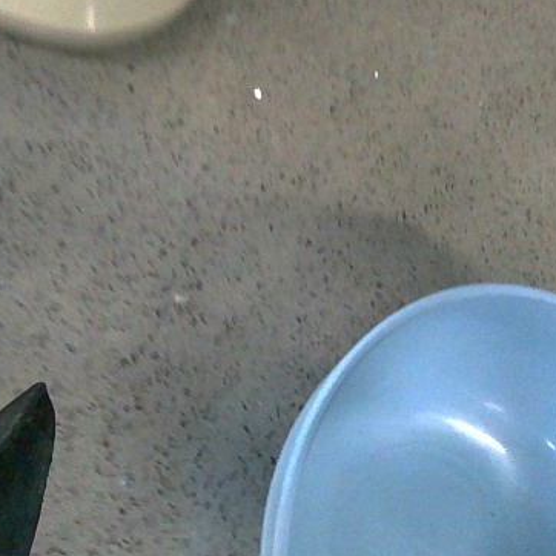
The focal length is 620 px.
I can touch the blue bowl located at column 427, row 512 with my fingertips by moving 4 cm to the right, 8 cm down and 4 cm forward.
